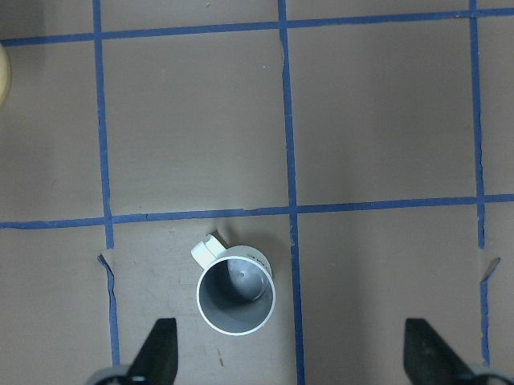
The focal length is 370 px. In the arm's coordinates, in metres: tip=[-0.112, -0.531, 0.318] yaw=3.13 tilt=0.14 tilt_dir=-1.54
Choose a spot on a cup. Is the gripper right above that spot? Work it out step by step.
Cup: pixel (236, 294)
Spot straight below the gripper: (273, 246)
Gap right in the picture ≈ -0.048 m
Gap up in the picture ≈ -0.063 m
Picture right, in the arm's axes = (cos(yaw), sin(yaw)) = (cos(3.13), sin(3.13)) = (-1.000, 0.012)
Picture up, in the arm's axes = (-sin(yaw), cos(yaw)) = (-0.012, -1.000)
Move = gap right · picture right + gap up · picture up = -0.048 · (-1.000, 0.012) + (-0.063) · (-0.012, -1.000) = (0.049, 0.062) m
New position = tip + move = (-0.112, -0.531) + (0.049, 0.062) = (-0.063, -0.469) m
Length of the move = √(0.049² + 0.062²) = 0.079 m
Lined up (within 0.02 m)? 0.079 ≥ 0.02, so no
